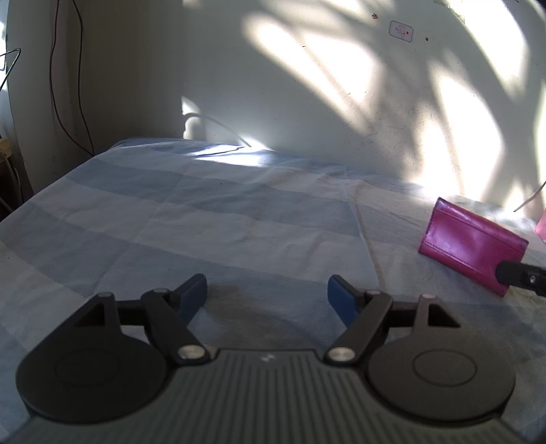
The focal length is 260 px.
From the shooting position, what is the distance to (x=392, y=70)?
266 millimetres

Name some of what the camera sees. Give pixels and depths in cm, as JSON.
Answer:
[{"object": "bedsheet", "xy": [205, 212], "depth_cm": 22.6}, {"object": "wallet", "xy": [473, 244], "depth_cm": 16.5}]

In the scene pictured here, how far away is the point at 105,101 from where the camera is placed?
35.6cm

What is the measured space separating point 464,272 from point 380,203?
4.93 inches

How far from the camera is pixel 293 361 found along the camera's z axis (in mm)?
57

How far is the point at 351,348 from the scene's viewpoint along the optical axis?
0.202 feet

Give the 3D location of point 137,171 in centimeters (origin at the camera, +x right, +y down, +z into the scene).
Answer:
(-15.7, -5.8, 28.1)

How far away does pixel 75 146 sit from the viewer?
38.4 cm

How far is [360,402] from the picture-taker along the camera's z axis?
4.2 cm

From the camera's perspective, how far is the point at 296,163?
0.332m

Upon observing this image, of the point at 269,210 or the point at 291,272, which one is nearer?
the point at 291,272

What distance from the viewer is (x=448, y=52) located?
22.3 centimetres

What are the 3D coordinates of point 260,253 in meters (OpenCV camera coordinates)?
(-0.004, 0.026, 0.189)

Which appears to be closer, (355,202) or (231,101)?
(355,202)

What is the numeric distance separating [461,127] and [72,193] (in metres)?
0.532

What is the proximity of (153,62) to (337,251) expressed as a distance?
0.374m

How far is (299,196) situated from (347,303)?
0.547ft

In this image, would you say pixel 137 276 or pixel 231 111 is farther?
pixel 231 111
